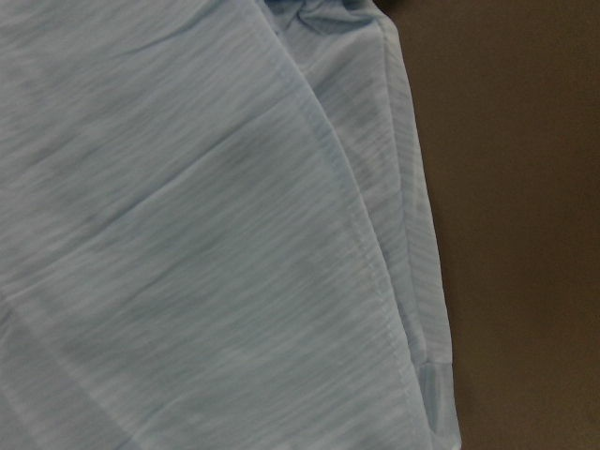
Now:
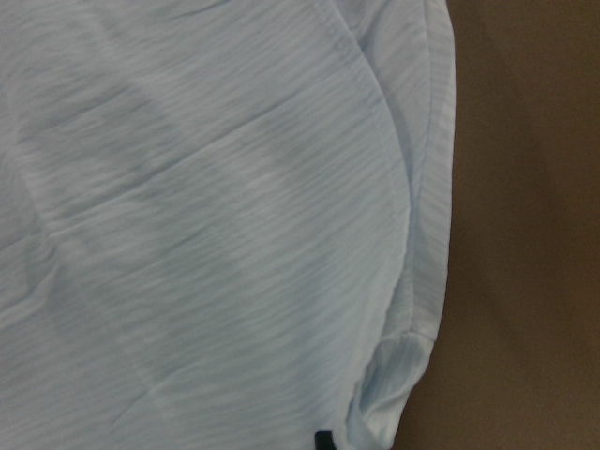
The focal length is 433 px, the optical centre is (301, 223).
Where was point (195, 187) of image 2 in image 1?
[153, 233]
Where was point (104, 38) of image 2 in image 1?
[46, 86]
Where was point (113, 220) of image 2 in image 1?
[72, 275]
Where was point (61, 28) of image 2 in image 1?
[1, 79]
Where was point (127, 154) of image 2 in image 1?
[80, 205]
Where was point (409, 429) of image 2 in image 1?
out of view
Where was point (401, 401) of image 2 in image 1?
out of view
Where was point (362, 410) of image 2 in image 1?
out of view
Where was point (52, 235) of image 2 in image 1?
[9, 295]
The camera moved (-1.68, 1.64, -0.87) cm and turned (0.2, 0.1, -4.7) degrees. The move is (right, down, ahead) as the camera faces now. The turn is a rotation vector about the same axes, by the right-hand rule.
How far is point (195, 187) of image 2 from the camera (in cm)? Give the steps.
Match in image 1: (153, 233)
Lens distortion: small
Without the rotation = (153, 233) rotated by (-0.2, -0.1, 4.7) degrees = (152, 222)
Shift in x = 152 - 195 = -43 px
Pixels from centre = 152 - 301 = -149 px
Depth = (focal length * move right - pixels from centre * move ahead) / shift = (433 * (-1.68) - (-149) * (-0.87)) / (-43) = (-727.44 - 129.63) / (-43) = -857.07 / (-43) = 19.9 cm
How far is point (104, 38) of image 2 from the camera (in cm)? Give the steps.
Match in image 1: (46, 86)
Lens distortion: small
Without the rotation = (46, 86) rotated by (-0.2, -0.1, 4.7) degrees = (57, 67)
Shift in x = 57 - 104 = -47 px
Pixels from centre = 57 - 301 = -244 px
Depth = (focal length * move right - pixels from centre * move ahead) / shift = (433 * (-1.68) - (-244) * (-0.87)) / (-47) = (-727.44 - 212.28) / (-47) = -939.72 / (-47) = 20.0 cm
